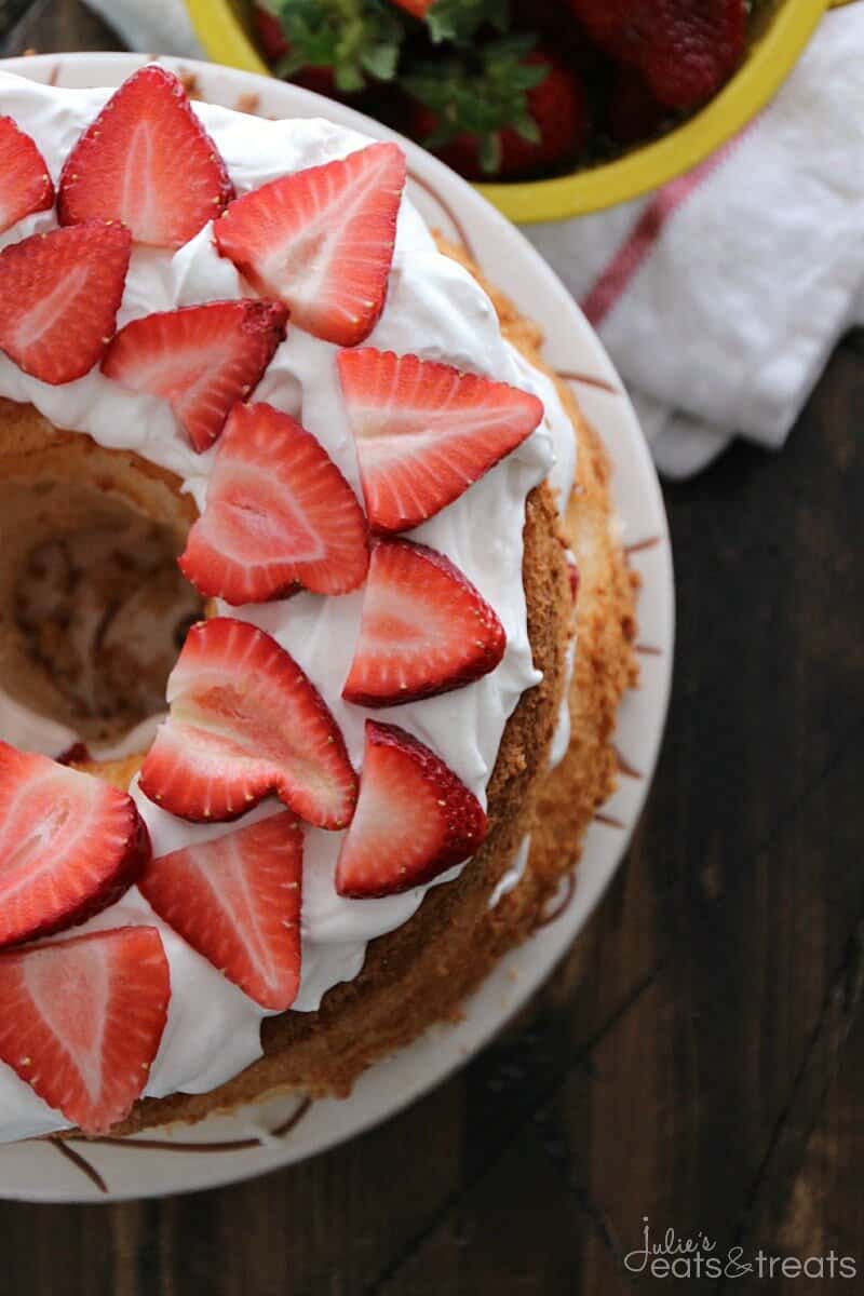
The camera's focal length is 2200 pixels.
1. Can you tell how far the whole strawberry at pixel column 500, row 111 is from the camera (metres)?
0.526
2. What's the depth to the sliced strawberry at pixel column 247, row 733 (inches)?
16.8
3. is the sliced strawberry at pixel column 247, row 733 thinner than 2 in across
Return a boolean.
true
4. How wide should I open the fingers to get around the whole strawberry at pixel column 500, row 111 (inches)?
1.3
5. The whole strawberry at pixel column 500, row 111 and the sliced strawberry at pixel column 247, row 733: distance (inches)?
7.2
